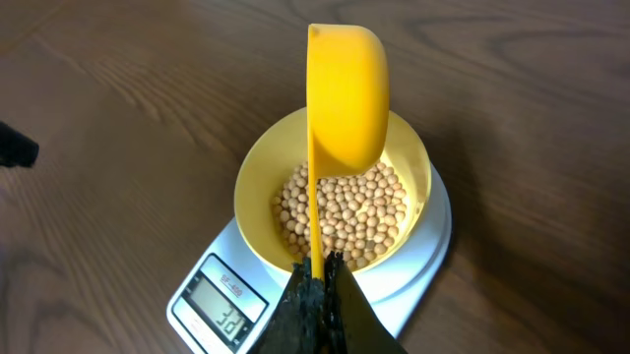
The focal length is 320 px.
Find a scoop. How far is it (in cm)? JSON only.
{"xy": [346, 62], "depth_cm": 11.6}
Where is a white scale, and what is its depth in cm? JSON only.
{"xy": [223, 301], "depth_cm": 23.8}
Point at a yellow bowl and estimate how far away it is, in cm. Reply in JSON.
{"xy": [277, 153], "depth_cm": 23.2}
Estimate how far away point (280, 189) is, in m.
0.237
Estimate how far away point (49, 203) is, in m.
0.372
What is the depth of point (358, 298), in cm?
7.1
